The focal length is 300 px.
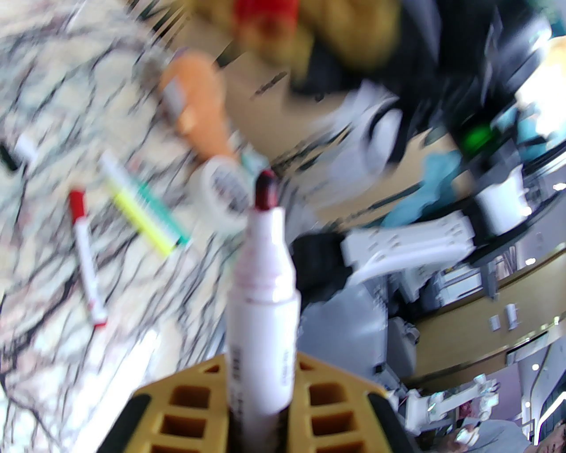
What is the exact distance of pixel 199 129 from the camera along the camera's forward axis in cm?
42.0

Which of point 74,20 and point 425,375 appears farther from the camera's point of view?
point 425,375

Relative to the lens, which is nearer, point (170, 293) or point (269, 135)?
point (170, 293)

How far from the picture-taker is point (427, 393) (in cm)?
232.9

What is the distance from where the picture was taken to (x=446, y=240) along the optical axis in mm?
334

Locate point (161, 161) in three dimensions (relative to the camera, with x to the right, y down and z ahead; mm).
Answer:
(-134, -78, 393)

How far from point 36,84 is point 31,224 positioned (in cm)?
19.1

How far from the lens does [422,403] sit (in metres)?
0.672

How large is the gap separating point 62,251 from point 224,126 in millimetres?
306

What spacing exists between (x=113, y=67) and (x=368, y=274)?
1.592 feet

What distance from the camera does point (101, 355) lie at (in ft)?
0.739

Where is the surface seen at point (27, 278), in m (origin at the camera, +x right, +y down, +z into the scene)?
(-0.208, 0.055, 0.197)

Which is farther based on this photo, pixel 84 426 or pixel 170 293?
pixel 170 293

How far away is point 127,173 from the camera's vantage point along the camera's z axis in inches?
13.24

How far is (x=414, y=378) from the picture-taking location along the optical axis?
2.350 metres

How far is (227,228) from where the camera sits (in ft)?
1.355

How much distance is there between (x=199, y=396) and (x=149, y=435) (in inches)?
0.97

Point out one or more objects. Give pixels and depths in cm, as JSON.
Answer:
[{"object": "cream tape roll", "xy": [223, 192], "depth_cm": 43.5}, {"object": "red cap", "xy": [77, 205], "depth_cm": 25.7}, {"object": "white marker", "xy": [263, 283], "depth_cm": 5.3}]
